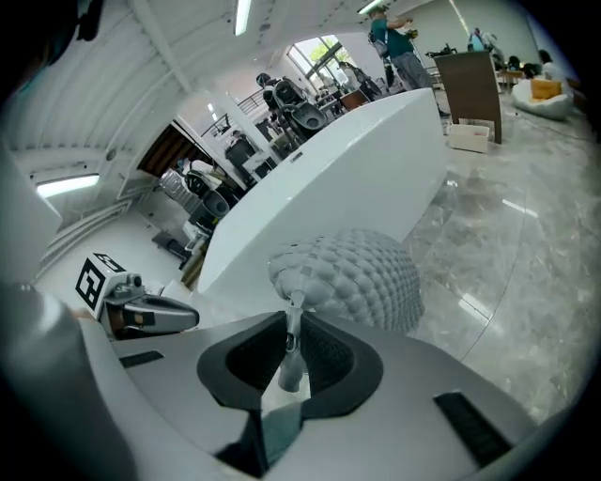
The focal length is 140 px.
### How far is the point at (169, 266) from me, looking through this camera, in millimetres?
roughly 2865 millimetres

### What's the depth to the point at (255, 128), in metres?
roughly 2.303 metres

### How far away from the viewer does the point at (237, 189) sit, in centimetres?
roughly 311.4 centimetres

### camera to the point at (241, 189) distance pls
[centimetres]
roughly 313.0 centimetres

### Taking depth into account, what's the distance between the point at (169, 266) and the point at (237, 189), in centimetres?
roughly 262.4 centimetres

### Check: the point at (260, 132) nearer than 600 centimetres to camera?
yes

